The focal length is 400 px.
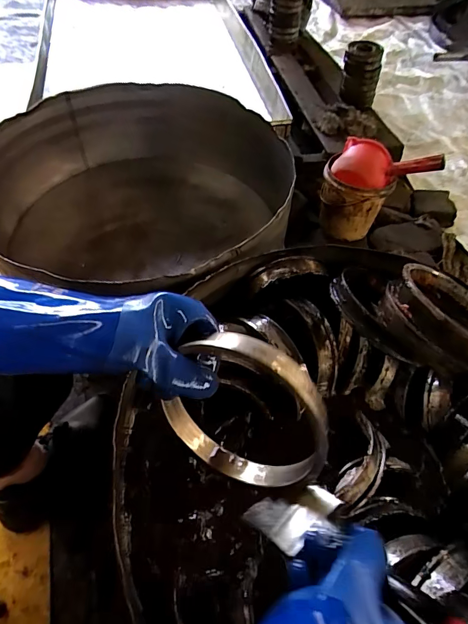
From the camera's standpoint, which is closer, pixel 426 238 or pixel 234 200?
pixel 234 200

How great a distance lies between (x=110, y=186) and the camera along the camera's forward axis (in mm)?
1002

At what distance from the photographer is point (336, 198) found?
98.9 cm

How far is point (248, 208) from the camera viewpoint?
0.96 metres

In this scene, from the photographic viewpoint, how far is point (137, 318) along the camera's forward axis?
36.5cm

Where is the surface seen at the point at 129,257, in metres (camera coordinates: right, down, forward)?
(-0.244, -0.128, 0.930)

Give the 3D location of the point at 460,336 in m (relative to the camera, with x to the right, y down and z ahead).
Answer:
(0.248, 0.027, 0.437)

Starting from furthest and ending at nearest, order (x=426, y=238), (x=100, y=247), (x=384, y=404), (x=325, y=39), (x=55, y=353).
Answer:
(x=325, y=39)
(x=426, y=238)
(x=100, y=247)
(x=384, y=404)
(x=55, y=353)

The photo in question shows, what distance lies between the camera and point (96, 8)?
1.86 meters

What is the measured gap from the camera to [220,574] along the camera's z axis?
41.6cm

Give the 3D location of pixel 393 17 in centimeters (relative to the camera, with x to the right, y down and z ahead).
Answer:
(77.7, -143.2, 194.2)

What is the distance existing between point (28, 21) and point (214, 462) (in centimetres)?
232.0

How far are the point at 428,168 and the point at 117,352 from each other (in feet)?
2.81

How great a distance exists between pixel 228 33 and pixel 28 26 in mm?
950

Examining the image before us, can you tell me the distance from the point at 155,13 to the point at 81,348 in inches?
82.60

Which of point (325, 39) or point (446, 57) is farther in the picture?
point (325, 39)

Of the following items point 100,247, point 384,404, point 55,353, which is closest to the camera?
point 55,353

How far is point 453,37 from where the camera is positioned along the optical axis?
1855 mm

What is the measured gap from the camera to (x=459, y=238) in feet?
3.62

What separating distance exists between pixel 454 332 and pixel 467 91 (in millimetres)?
1606

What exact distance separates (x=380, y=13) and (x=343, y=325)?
220.4 cm

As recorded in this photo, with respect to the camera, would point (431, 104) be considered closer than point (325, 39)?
Yes

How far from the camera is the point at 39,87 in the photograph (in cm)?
150.0
